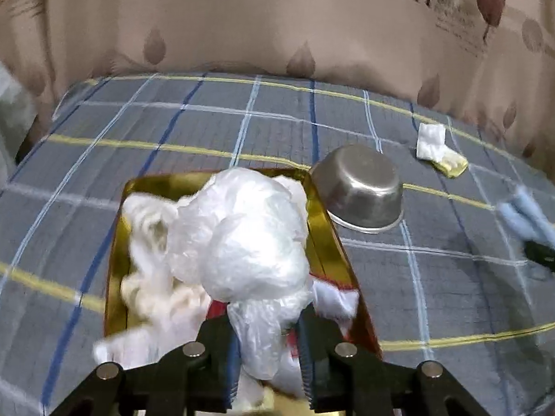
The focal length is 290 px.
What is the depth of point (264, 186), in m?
0.108
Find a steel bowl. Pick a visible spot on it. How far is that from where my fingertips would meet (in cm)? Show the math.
Where the fingertips would meet: at (266, 292), depth ≈ 13.1 cm
Steel bowl: at (358, 183), depth ≈ 28.9 cm
Forward = object depth − fingertip depth = 28.9 − 13.1 = 15.8 cm
Right of the fingertips ≈ 9.7 cm
Down from the fingertips ≈ -7.1 cm
Total distance = √(forward² + right² + down²) = √(15.8² + 9.7² + (-7.1)²) = 19.9 cm
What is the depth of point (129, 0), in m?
0.376
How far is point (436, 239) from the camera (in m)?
0.299
